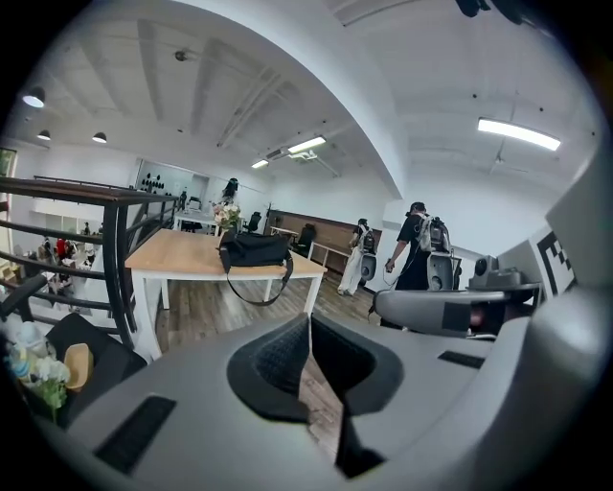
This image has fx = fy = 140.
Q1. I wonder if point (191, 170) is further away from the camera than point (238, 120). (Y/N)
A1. Y

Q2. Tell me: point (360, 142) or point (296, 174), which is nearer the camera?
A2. Point (360, 142)

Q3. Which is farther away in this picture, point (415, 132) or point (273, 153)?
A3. Point (273, 153)

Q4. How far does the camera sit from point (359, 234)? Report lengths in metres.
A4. 2.51 metres

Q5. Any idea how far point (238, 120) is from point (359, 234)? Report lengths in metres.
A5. 4.12 metres

